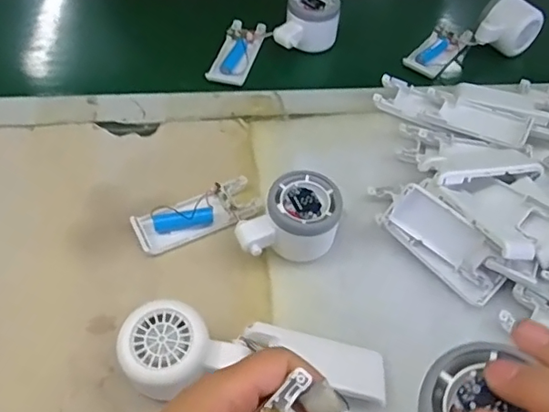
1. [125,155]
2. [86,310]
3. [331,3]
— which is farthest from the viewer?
[331,3]

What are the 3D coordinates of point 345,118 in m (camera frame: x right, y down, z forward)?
(0.072, -0.089, 0.531)

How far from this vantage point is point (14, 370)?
1.267 ft

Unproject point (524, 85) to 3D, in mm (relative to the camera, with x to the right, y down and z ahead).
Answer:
(278, -134, 572)

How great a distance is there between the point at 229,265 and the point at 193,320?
8.8cm

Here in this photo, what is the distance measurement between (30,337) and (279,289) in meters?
0.19

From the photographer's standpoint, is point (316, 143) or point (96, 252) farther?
point (316, 143)

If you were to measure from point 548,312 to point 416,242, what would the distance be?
11.5cm

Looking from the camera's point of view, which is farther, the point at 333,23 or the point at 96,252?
the point at 333,23

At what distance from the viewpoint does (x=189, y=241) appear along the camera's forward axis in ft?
1.46

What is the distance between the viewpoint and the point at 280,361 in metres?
0.25

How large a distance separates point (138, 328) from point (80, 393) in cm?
7.6

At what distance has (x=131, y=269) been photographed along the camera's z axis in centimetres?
42.5

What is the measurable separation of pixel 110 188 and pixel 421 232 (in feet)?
0.91

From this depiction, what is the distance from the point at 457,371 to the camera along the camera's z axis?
0.718ft

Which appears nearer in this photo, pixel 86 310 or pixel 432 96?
pixel 86 310

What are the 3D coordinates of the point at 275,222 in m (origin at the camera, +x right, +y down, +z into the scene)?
(0.001, 0.013, 0.408)

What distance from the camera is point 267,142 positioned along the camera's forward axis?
51.8 cm

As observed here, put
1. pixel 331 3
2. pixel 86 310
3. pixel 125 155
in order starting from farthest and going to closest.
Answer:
1. pixel 331 3
2. pixel 125 155
3. pixel 86 310

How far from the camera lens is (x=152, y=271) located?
425 millimetres

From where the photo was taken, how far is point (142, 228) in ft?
1.45

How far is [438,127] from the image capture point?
1.689 feet

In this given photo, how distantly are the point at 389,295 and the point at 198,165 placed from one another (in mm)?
211
